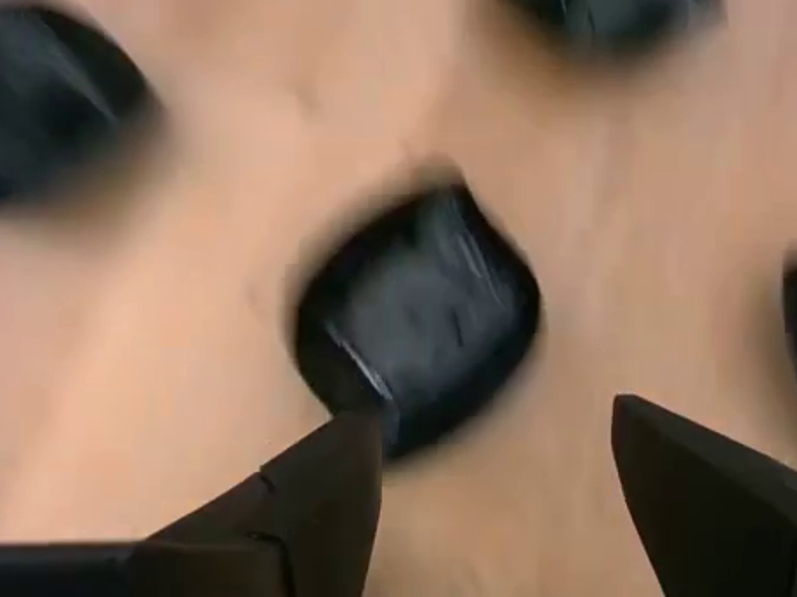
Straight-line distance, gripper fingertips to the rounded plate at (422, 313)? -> 0.087 m in a straight line.
